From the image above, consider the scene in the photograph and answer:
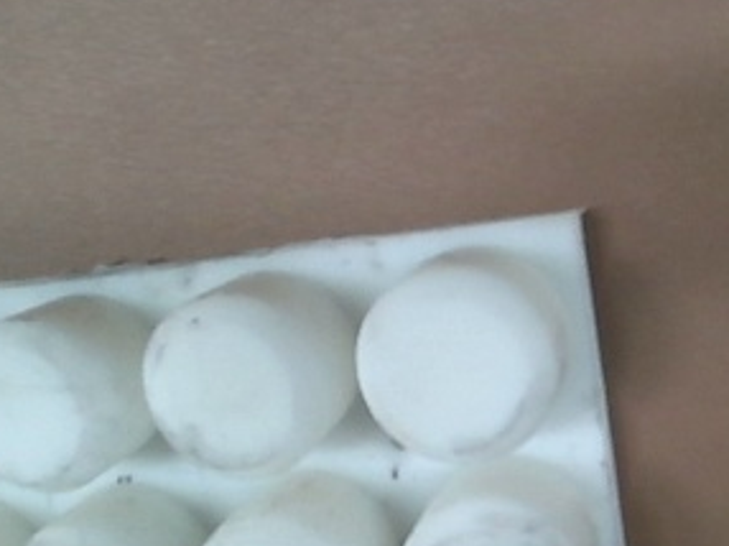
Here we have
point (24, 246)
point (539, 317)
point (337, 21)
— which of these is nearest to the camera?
point (539, 317)

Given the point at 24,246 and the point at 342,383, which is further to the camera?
the point at 24,246

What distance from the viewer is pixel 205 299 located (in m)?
0.14

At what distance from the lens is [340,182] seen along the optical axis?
151mm

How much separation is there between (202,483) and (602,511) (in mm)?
62

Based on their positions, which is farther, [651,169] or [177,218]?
[177,218]

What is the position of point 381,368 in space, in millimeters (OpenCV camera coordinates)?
(2, 12, 127)

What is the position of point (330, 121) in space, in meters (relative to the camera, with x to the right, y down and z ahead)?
(-0.005, -0.022, 0.150)

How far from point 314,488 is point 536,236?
50mm

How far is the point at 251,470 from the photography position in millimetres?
137

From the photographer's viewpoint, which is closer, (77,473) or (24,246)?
(77,473)

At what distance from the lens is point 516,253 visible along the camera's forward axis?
13.9 cm

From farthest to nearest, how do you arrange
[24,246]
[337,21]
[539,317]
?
1. [24,246]
2. [337,21]
3. [539,317]

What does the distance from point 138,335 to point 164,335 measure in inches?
0.72

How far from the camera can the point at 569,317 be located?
5.43 inches

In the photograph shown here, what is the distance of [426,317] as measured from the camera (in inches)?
4.91

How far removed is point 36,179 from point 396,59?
63 millimetres

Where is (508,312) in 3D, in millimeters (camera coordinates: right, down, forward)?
(18, 5, 123)

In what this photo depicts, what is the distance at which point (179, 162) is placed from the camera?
6.24 inches

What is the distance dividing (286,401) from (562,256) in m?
0.04

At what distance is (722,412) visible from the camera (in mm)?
140

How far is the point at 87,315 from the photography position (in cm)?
15.0
